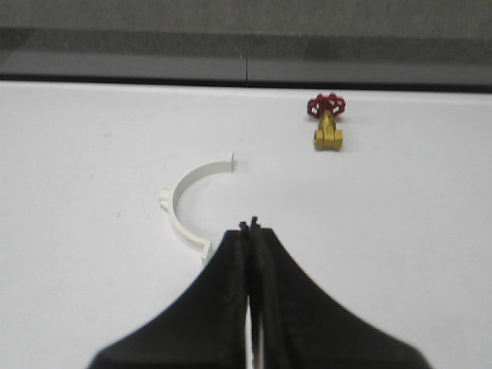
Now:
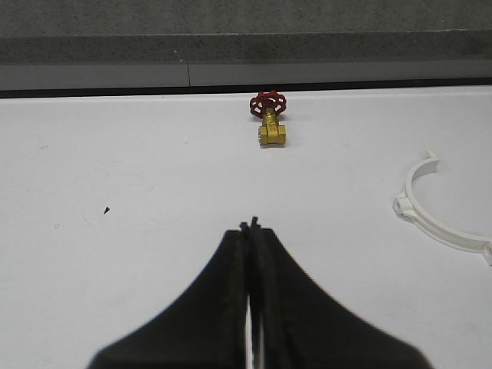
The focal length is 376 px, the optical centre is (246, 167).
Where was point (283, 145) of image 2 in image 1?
[338, 149]
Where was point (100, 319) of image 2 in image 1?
[154, 313]
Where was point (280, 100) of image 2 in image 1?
[339, 103]
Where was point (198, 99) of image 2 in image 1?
[254, 96]
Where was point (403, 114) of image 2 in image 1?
[471, 125]
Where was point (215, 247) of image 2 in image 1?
hidden
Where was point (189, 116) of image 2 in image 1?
[244, 114]
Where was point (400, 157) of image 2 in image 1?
[464, 173]
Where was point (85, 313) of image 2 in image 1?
[141, 305]
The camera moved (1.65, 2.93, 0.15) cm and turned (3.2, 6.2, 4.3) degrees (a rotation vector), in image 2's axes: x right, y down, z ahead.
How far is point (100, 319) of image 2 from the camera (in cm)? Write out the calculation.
Match in image 1: (154, 313)
Lens distortion: small
Without the rotation = (154, 313) rotated by (-3.2, -6.2, -4.3) degrees = (120, 351)
Parallax in y = 351 - 319 = 32 px
Pixels from centre = 351 - 167 = 184 px
Depth = (focal length * move down - pixels from centre * move ahead) / parallax = (376 * 2.93 - 184 * 0.15) / 32 = (1101.68 - 27.6) / 32 = 1074.08 / 32 = 33.6 cm
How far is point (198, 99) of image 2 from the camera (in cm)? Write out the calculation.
Match in image 1: (254, 96)
Lens distortion: small
Without the rotation = (254, 96) rotated by (-3.2, -6.2, -4.3) degrees = (209, 118)
Parallax in y = 118 - 99 = 19 px
Pixels from centre = 118 - 167 = -49 px
Depth = (focal length * move down - pixels from centre * move ahead) / parallax = (376 * 2.93 - (-49) * 0.15) / 19 = (1101.68 - (-7.35)) / 19 = 1109.03 / 19 = 58.4 cm
